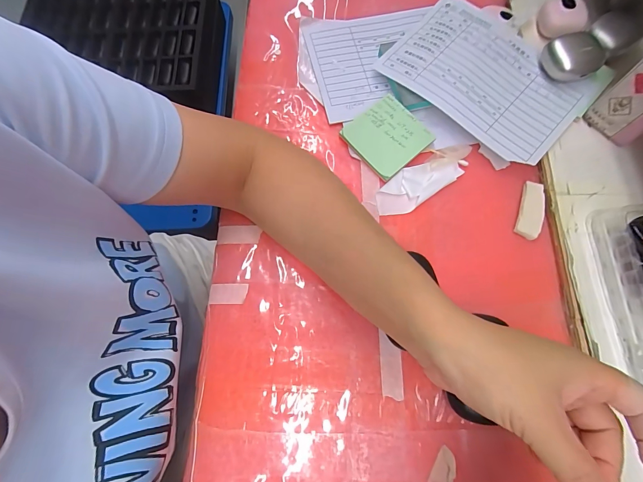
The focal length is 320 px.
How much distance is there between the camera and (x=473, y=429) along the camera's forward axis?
281mm

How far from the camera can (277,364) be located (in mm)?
293

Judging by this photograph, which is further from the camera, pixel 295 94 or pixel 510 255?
pixel 295 94

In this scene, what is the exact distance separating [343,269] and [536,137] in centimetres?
27.1

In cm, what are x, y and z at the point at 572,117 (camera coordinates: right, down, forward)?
(27.4, -13.5, 34.9)

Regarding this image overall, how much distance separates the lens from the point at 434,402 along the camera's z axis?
28.9 cm

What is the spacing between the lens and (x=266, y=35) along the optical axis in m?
0.41

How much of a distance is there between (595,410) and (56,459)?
0.31 metres

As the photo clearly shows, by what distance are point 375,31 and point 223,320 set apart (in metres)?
0.39

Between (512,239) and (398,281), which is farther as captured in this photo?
(512,239)

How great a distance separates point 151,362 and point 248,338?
0.281ft

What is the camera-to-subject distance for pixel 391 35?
15.77 inches

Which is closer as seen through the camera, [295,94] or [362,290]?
[362,290]

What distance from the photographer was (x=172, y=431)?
0.743 ft

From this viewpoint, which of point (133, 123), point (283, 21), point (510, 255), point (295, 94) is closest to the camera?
point (133, 123)

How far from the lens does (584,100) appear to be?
35.4 cm

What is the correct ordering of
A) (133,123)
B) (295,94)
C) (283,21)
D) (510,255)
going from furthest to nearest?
(283,21) → (295,94) → (510,255) → (133,123)

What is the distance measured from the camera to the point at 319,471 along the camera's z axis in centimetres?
27.2

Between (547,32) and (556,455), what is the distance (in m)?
0.45

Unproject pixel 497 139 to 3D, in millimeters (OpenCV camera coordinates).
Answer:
(190, -109, 344)

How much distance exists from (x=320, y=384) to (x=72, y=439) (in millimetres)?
178

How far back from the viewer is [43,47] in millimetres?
168

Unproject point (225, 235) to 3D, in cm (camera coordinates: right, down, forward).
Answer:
(-9.9, -0.5, 32.8)
